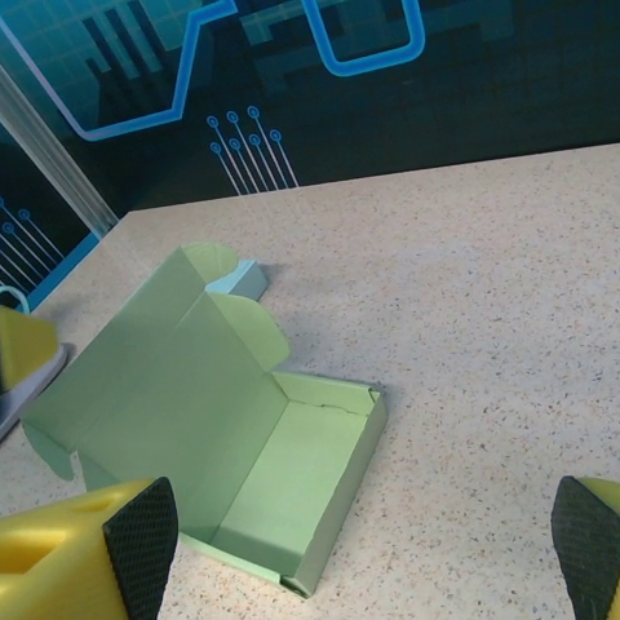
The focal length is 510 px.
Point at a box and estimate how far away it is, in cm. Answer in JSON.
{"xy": [176, 394], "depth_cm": 35.7}
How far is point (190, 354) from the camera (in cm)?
36.5
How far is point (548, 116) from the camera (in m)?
0.593
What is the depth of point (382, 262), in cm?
56.9
